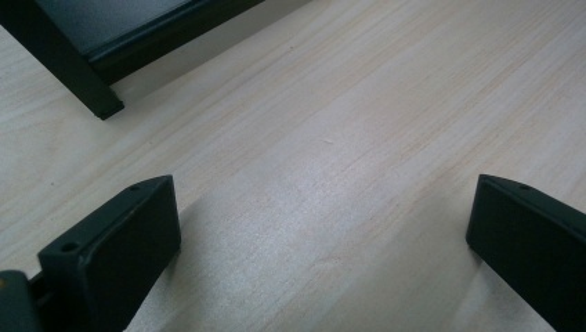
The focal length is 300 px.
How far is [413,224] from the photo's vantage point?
133 mm

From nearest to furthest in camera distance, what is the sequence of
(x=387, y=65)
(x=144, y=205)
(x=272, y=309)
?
1. (x=144, y=205)
2. (x=272, y=309)
3. (x=387, y=65)

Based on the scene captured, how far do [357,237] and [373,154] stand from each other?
0.140ft

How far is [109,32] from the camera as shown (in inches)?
6.07

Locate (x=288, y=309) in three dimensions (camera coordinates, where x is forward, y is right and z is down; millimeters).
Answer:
(119, -2, 57)

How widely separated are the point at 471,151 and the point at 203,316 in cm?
14.4

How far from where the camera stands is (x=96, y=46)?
0.488 feet

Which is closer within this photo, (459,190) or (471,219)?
(471,219)

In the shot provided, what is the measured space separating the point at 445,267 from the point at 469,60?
0.122 meters

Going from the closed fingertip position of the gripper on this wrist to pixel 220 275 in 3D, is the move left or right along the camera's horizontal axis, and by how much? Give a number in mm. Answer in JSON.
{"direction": "left", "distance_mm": 40}

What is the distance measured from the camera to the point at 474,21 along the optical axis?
0.189 metres

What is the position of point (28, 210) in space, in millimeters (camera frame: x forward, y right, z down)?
(138, -123, 21)

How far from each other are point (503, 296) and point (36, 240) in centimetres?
20.0

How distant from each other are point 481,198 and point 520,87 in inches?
4.52

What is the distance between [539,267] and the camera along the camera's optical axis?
0.240ft

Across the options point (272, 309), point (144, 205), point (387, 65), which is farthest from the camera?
point (387, 65)

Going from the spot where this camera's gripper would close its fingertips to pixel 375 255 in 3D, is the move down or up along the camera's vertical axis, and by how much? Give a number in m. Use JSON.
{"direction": "down", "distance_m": 0.030}

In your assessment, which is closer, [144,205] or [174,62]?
[144,205]

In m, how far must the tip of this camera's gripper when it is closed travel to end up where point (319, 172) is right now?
0.032

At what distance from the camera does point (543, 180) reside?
14.1 centimetres

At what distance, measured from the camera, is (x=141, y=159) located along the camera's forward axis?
149mm

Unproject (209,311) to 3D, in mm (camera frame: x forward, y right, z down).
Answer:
(118, -33, 58)

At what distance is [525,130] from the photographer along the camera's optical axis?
153 millimetres

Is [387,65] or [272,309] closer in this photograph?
[272,309]

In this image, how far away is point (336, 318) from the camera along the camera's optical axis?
0.117 metres

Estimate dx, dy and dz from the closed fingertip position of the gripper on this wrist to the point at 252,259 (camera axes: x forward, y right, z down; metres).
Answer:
(0.014, -0.027, 0.032)

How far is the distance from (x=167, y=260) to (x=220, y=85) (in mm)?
109
